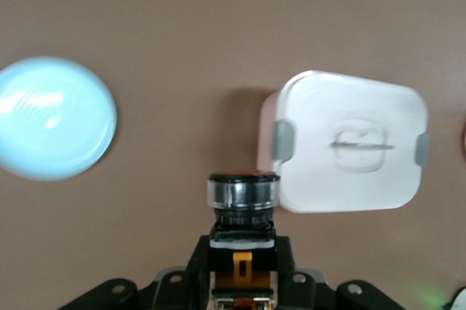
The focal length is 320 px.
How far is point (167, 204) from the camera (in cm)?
59.7
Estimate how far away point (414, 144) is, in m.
0.624
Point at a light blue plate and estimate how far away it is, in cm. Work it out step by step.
Pixel: (57, 107)
Endpoints: (58, 58), (58, 179)
Size in pixels = 179 - 58 = 121 px
Physical size ≈ 19.5 cm
Distance from the camera = focal length * physical size / size in pixels = 320 * 19.5 / 121 = 51.6 cm
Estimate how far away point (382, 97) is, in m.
0.586
